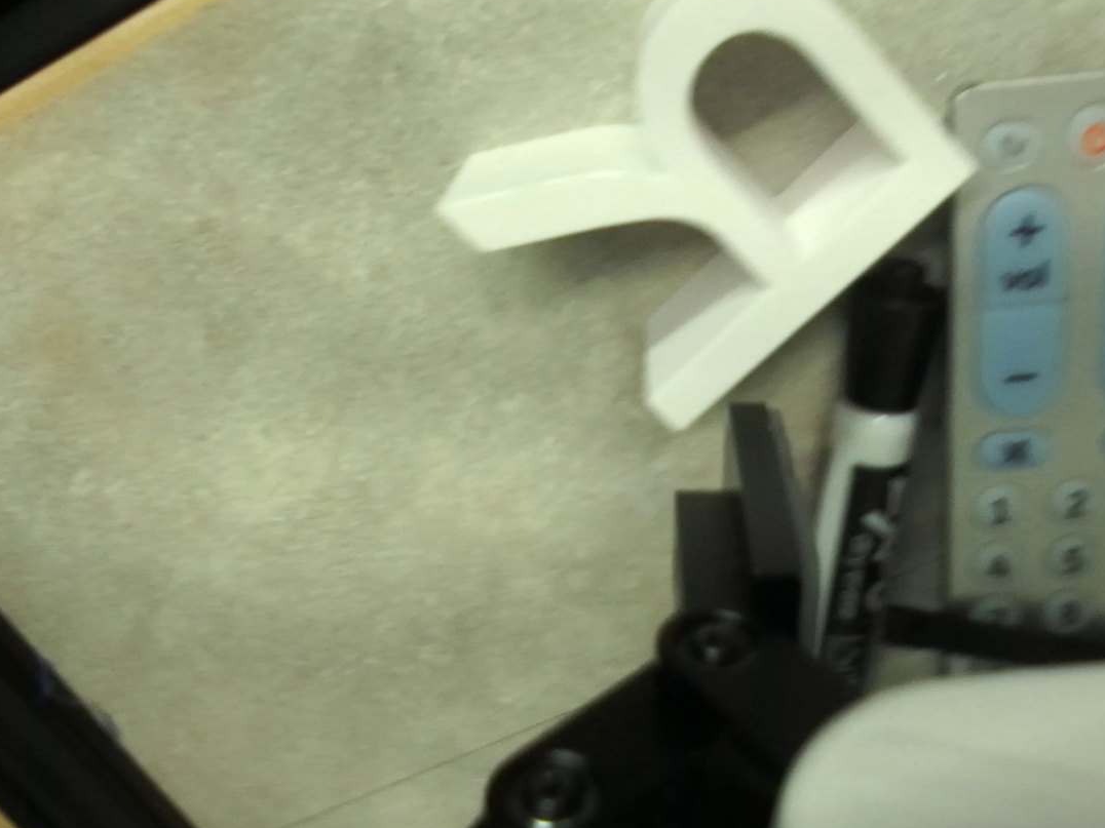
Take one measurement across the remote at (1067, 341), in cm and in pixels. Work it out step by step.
Actual span ≈ 10.6 cm
Edges: (1040, 628), (1094, 73)
Span in pixels = √((1094 − 1040)² + (628 − 73)²) = 558 px
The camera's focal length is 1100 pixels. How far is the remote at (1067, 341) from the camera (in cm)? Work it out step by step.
Distance = focal length × actual span / span in pixels = 1100 × 10.6 / 558 = 20.9 cm
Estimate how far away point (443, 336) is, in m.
0.222
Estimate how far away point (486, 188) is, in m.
0.174
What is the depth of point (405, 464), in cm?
23.4
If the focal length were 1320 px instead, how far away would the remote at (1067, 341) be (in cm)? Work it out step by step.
Distance = focal length × actual span / span in pixels = 1320 × 10.6 / 558 = 25.1 cm
